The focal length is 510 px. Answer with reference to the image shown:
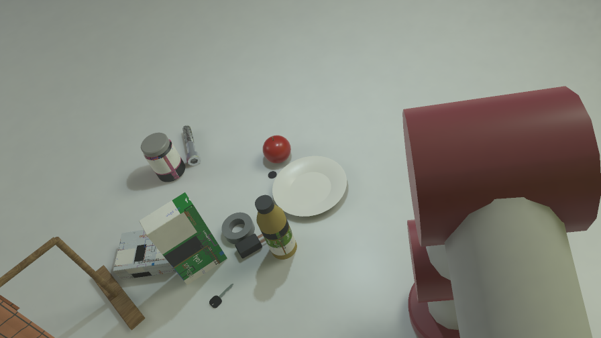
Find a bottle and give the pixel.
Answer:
(275, 228)

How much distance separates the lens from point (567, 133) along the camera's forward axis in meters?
0.335

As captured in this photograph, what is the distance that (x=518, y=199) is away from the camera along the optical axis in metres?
0.340

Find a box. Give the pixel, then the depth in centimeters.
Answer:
(139, 257), 95.8 centimeters

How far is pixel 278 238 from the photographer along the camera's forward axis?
876 millimetres

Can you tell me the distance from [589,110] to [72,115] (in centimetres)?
123.0

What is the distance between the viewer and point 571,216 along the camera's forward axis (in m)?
0.347

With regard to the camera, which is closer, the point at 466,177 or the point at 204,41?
the point at 466,177

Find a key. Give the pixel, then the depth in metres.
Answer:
(218, 299), 0.903 metres

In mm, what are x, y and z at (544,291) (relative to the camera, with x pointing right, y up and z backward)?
(154, -77, -319)

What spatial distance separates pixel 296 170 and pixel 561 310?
755 mm

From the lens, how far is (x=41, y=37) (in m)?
1.657

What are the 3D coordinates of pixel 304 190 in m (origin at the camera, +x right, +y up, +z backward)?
(0.007, -0.044, -1.017)

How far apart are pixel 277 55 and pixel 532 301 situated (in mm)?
1100

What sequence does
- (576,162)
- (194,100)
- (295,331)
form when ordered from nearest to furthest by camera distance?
(576,162) → (295,331) → (194,100)

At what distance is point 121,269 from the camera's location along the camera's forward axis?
3.112 feet

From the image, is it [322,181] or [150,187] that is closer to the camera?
[322,181]

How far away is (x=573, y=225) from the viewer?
1.171ft

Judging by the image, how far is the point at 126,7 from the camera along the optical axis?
1.670 metres

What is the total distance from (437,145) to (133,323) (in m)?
0.733
